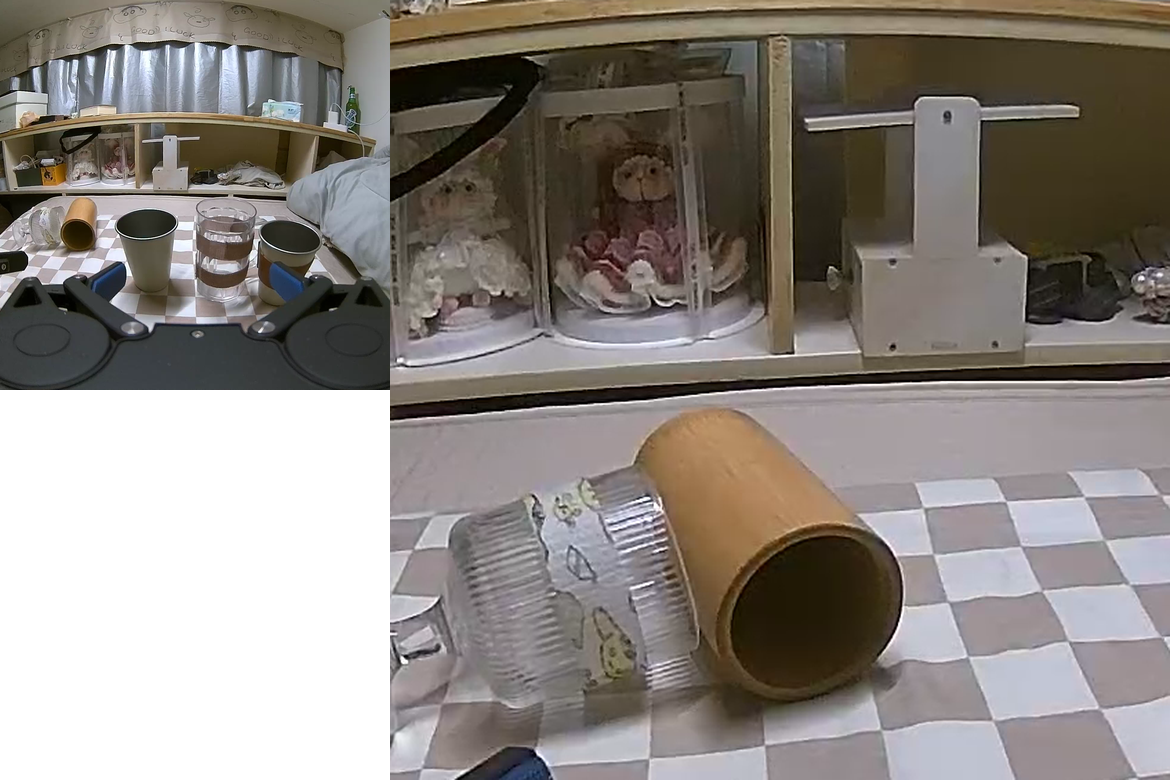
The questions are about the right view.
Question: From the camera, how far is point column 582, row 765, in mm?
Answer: Roughly 329 mm.

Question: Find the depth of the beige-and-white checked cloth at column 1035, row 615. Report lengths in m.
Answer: Roughly 0.401 m.

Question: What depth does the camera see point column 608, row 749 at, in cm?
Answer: Roughly 33.6 cm.

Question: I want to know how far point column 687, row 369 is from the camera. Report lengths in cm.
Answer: Roughly 80.4 cm.

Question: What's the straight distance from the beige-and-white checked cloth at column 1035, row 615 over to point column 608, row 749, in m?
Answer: Roughly 0.179 m.

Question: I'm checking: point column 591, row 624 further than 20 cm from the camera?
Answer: Yes.

